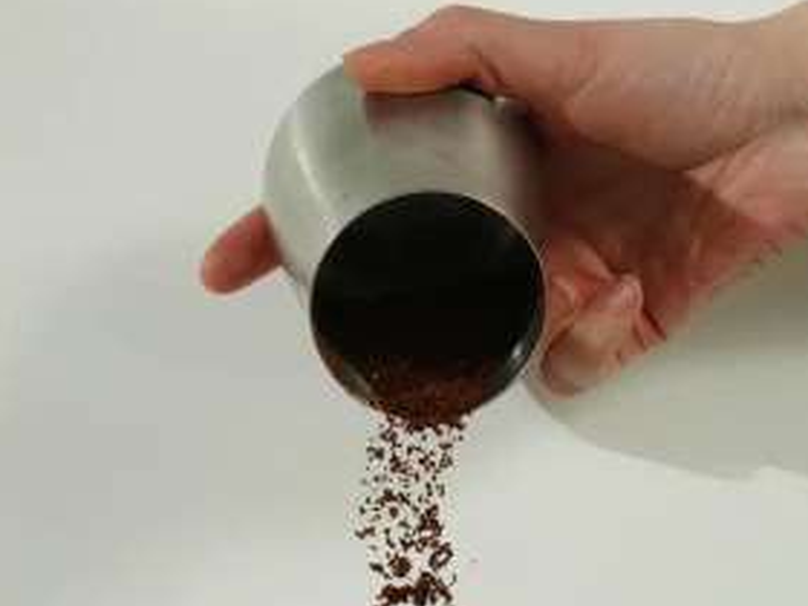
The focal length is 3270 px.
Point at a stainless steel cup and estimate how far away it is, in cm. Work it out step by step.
Pixel: (411, 229)
Opposite edges: (321, 79), (503, 388)
Size in pixels = sqrt((503 - 321)**2 + (388 - 79)**2) = 359 px
Actual size ~ 9.1 cm
Distance from the camera = focal length * actual size / size in pixels = 3270 * 9.1 / 359 = 82.9 cm
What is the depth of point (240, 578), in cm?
93.9
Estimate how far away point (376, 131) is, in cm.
80.9
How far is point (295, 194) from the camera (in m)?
0.822
